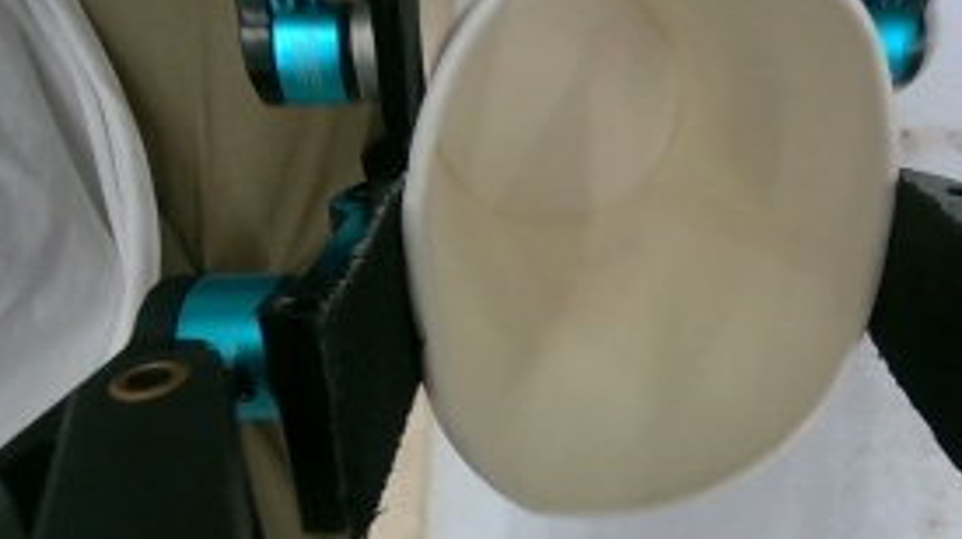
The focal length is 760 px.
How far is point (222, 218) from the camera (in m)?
0.330
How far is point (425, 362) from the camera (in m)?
0.090
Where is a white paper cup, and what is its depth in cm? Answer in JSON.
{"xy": [648, 187], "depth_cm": 13.6}
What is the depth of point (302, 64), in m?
0.101
